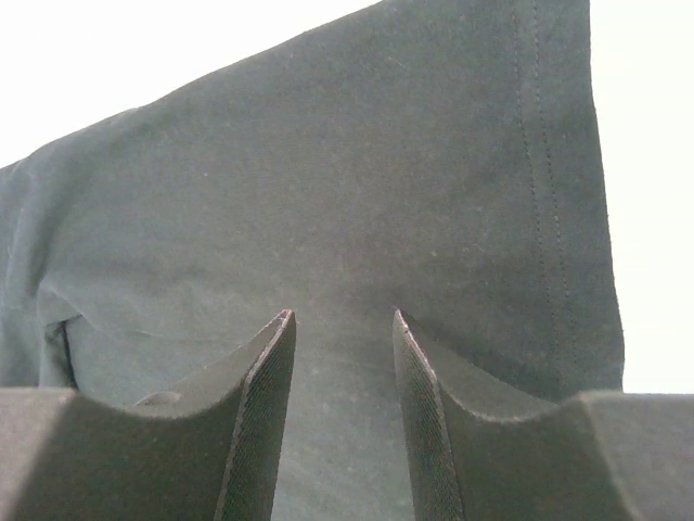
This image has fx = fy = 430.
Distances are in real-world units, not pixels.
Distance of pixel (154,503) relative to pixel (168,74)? 22.7 centimeters.
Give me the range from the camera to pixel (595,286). 13.9 centimeters.
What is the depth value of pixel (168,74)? 22.2 centimeters.
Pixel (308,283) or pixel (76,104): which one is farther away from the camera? Pixel (76,104).
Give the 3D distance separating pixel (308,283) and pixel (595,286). 11.7 centimeters.
